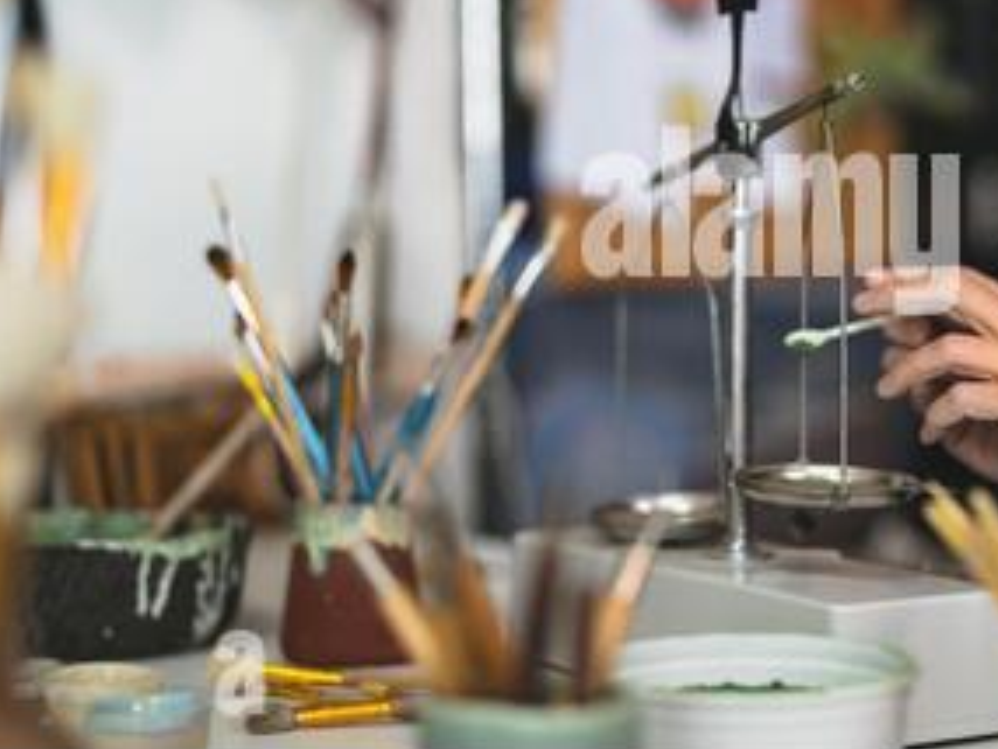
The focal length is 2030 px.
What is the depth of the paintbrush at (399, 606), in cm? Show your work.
Edge pixels: (355, 541), (442, 689)
Actual span across the view ~ 5.9 cm
Span in pixels = sqrt((442 - 355)**2 + (689 - 541)**2) = 172 px
Depth = focal length * actual span / span in pixels = 2030 * 5.9 / 172 = 69.6 cm
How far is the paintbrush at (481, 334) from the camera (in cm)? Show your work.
Edge pixels: (555, 216), (392, 505)
Actual span across the view ~ 18.5 cm
Span in pixels = sqrt((555 - 392)**2 + (505 - 216)**2) = 332 px
Depth = focal length * actual span / span in pixels = 2030 * 18.5 / 332 = 113.1 cm
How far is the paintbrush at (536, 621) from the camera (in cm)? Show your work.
Edge pixels: (542, 541), (527, 703)
Actual span across the view ~ 5.5 cm
Span in pixels = sqrt((542 - 527)**2 + (703 - 541)**2) = 163 px
Depth = focal length * actual span / span in pixels = 2030 * 5.5 / 163 = 68.5 cm
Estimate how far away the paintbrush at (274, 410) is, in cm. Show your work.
Edge pixels: (233, 318), (325, 493)
Actual span across the view ~ 10.8 cm
Span in pixels = sqrt((325 - 233)**2 + (493 - 318)**2) = 198 px
Depth = focal length * actual span / span in pixels = 2030 * 10.8 / 198 = 110.7 cm
